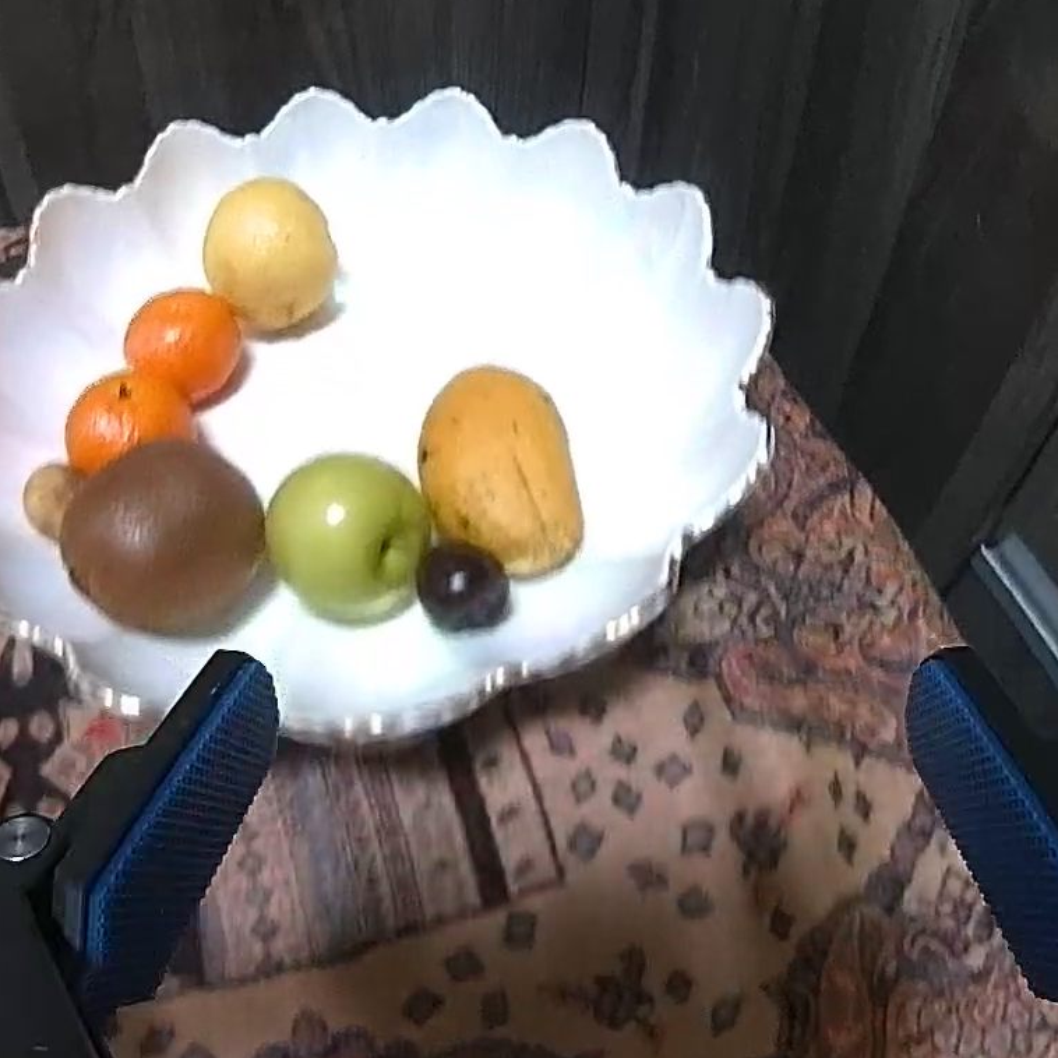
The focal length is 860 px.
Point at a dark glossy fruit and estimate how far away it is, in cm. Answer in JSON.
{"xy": [457, 585], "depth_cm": 23.5}
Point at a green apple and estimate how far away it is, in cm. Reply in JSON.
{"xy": [349, 522], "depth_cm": 23.2}
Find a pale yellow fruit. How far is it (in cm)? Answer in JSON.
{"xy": [271, 257], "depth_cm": 30.6}
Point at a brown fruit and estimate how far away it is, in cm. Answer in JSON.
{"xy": [162, 540], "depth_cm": 21.6}
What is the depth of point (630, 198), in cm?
33.2
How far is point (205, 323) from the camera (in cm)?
29.5
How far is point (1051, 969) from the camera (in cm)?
6.3
